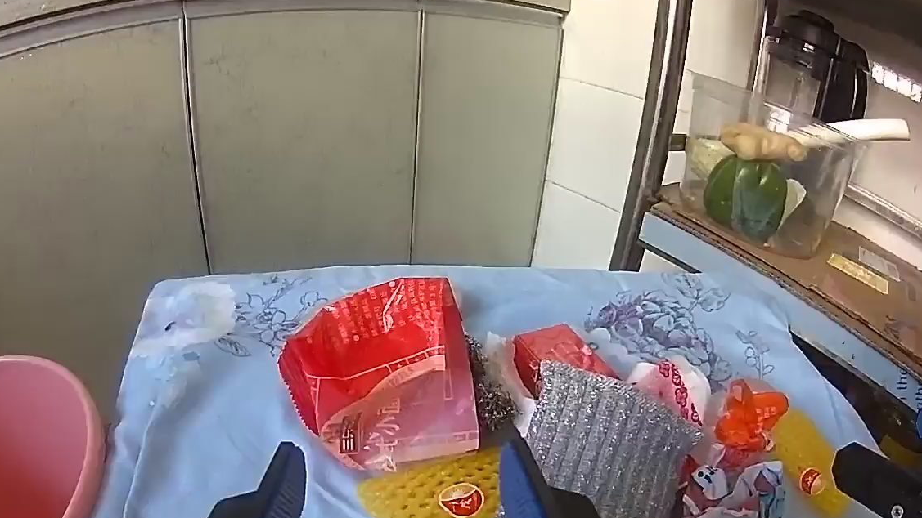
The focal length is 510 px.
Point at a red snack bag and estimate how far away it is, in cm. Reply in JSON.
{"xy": [375, 371], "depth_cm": 20.9}
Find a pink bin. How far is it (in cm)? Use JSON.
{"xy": [21, 463], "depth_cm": 29.7}
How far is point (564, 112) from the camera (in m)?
1.000
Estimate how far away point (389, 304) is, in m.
0.222
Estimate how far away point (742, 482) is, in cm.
18.1
